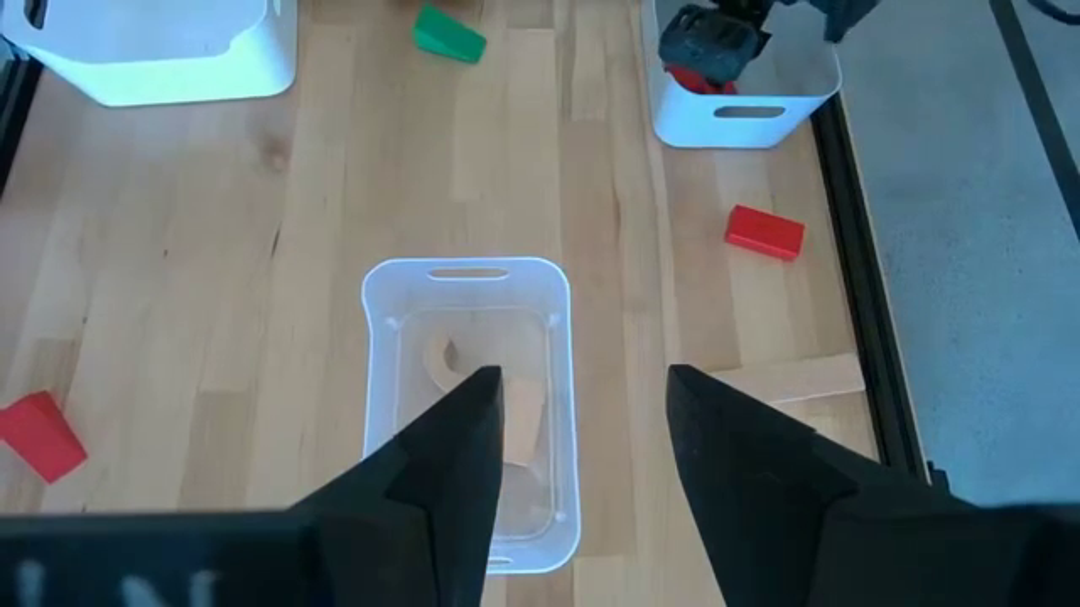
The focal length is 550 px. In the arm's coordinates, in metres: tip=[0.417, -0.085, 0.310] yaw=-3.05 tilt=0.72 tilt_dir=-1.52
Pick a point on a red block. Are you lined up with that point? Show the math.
Red block: at (763, 233)
Where the gripper would land if lowered vertically: (539, 477)
Gap right in the picture ≈ 0.189 m
Gap up in the picture ≈ 0.196 m
Picture right, in the arm's axes = (cos(yaw), sin(yaw)) = (cos(-3.05), sin(-3.05)) = (-0.996, -0.091)
Picture up, in the arm's axes = (-sin(yaw), cos(yaw)) = (0.091, -0.996)
Move = gap right · picture right + gap up · picture up = 0.189 · (-0.996, -0.091) + 0.196 · (0.091, -0.996) = (-0.170, -0.212) m
Goal = tip + move = (0.417, -0.085) + (-0.170, -0.212) = (0.247, -0.297) m
Distance to move = √((-0.170)² + (-0.212)²) = 0.272 m
Lined up (within 0.02 m)? 0.272 ≥ 0.02, so no
